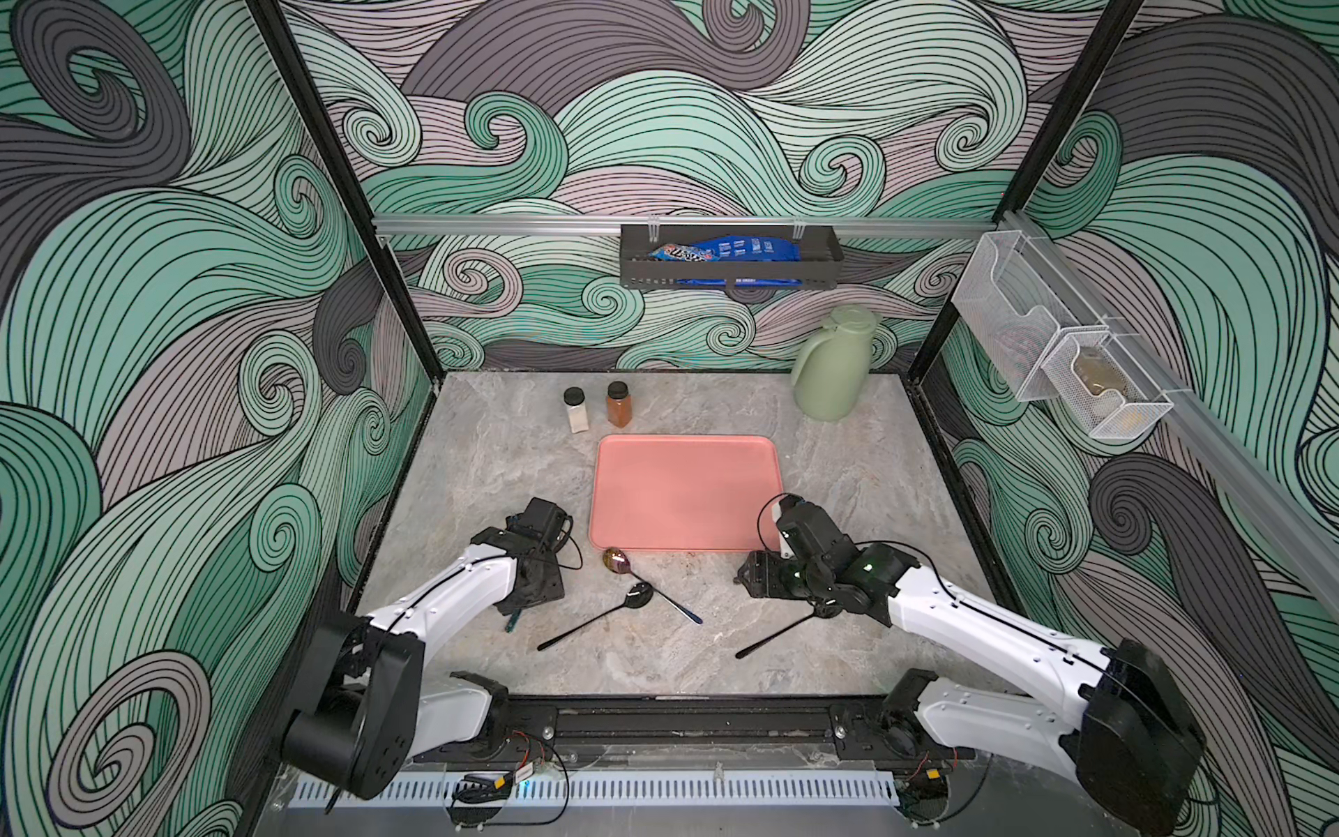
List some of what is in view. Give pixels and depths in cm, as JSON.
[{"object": "white spice jar", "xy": [574, 396], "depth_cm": 105.9}, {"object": "orange spice jar", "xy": [619, 401], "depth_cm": 107.7}]
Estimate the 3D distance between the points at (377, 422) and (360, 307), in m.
0.228
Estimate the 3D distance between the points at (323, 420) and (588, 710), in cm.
64.5
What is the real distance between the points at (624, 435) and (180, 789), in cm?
80.8
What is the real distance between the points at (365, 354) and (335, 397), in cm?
12.7
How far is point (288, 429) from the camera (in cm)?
77.8
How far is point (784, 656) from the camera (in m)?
0.822
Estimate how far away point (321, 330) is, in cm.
85.2
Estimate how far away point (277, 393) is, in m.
0.754
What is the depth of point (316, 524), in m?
0.840
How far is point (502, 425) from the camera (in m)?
1.136
